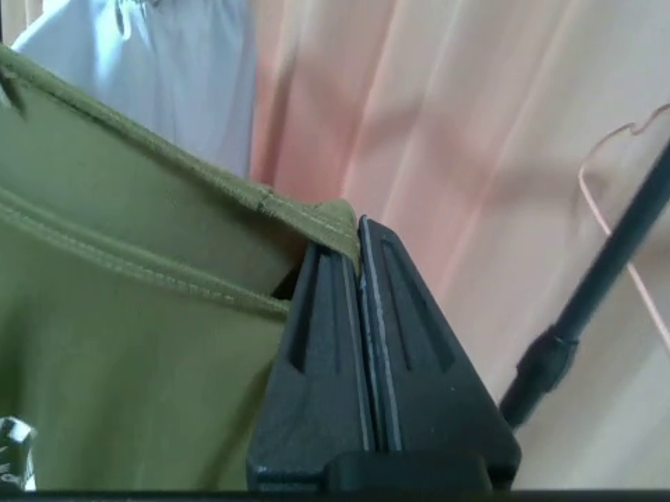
[INFO] the spot at pixel (586, 292) depth from viewpoint: 31.8 centimeters
[INFO] estimated 3D distance, the spot at pixel (595, 398) to the spot at pixel (591, 176): 27.5 centimeters
[INFO] est. distance the spot at pixel (667, 106) to the spot at pixel (539, 287): 21.4 centimeters
[INFO] the spot at pixel (577, 432) → the spot at pixel (455, 250) length: 28.7 centimeters
[INFO] estimated depth of the spot at pixel (667, 106): 41.6 centimeters
